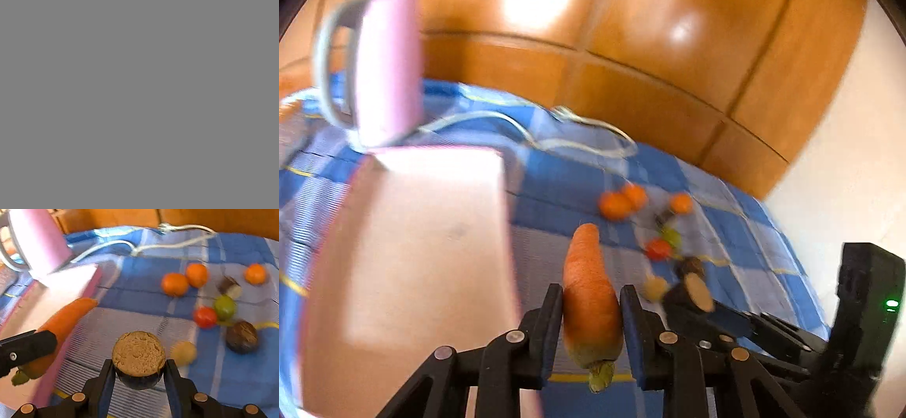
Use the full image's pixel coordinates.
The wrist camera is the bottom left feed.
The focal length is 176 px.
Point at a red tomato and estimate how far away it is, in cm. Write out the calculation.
Pixel: (205, 317)
Endpoints: (205, 306), (205, 328)
Span in pixels = 328 - 306 = 22 px
Real span ≈ 2.7 cm
Distance from the camera = focal length · real span / span in pixels = 176 · 2.7 / 22 = 21.6 cm
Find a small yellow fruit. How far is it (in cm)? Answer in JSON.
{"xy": [184, 352], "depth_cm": 17.8}
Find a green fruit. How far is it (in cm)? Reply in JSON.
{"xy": [224, 307], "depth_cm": 20.1}
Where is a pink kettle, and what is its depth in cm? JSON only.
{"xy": [34, 241], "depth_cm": 36.7}
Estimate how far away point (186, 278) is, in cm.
26.2
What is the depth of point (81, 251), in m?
0.512
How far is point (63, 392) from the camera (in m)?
0.186
